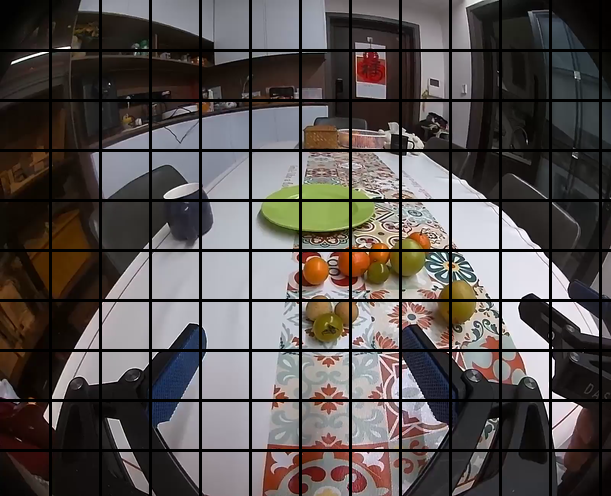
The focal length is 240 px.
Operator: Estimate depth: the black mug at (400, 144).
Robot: 920 mm
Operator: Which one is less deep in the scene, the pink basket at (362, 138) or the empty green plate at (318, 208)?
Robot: the empty green plate
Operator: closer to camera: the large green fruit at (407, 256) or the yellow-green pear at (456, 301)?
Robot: the yellow-green pear
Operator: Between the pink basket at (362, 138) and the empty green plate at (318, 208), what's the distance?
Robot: 743 mm
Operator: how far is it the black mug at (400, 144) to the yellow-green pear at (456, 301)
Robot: 956 mm
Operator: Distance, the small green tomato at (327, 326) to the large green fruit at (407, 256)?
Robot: 142 mm
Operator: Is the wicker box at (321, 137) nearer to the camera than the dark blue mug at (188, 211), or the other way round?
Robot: the dark blue mug
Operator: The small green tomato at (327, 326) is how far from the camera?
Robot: 216 mm
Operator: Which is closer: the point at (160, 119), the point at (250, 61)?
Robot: the point at (160, 119)
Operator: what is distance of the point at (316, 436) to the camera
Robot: 151 mm
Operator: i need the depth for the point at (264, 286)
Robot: 297 mm
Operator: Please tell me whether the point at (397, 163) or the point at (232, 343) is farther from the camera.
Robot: the point at (397, 163)
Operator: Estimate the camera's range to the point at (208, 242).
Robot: 389 mm
